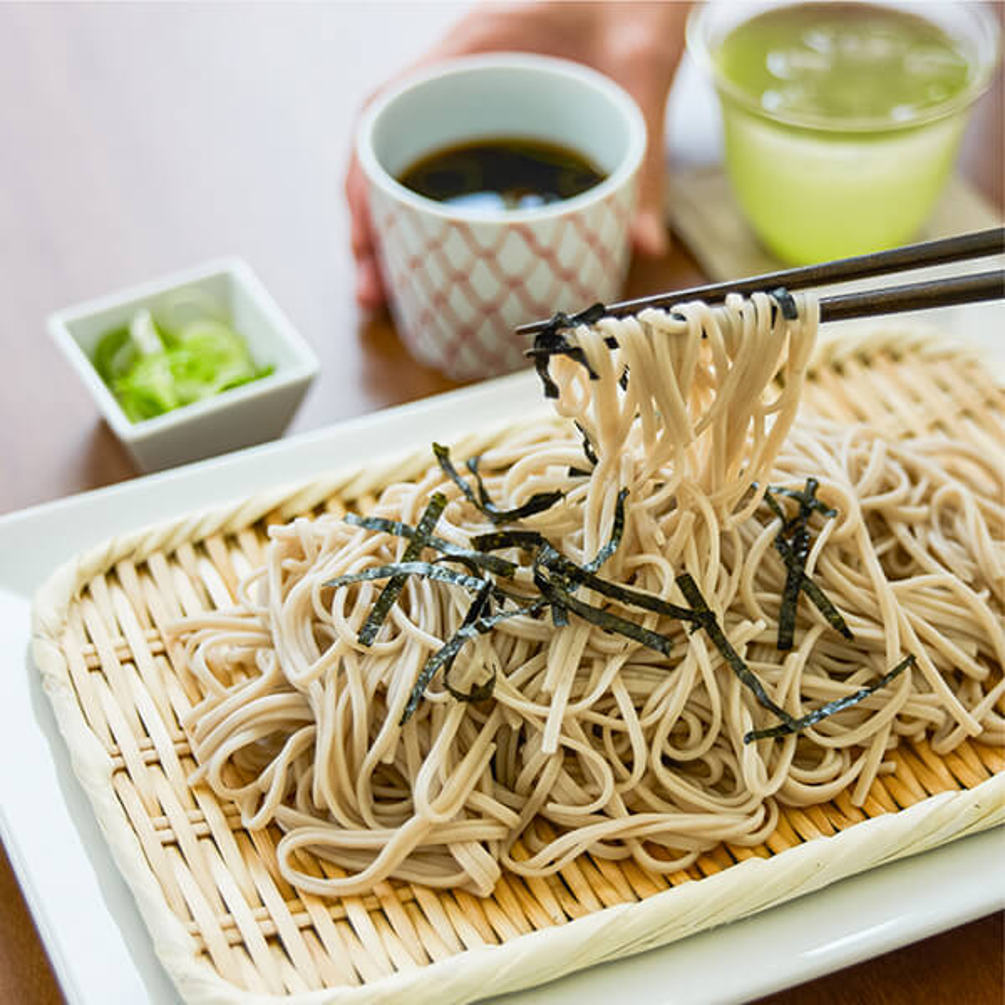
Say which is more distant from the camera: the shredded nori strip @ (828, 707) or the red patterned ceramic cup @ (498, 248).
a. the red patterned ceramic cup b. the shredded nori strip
a
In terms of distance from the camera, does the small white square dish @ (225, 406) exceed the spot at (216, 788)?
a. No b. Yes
b
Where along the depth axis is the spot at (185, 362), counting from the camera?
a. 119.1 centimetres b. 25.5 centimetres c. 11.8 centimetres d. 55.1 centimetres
d
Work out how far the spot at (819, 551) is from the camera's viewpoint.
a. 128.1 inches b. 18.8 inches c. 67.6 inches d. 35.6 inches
b
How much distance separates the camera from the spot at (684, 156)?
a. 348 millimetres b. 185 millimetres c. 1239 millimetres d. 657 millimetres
d
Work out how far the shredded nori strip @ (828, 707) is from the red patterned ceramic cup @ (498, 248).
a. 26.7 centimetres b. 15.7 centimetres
b
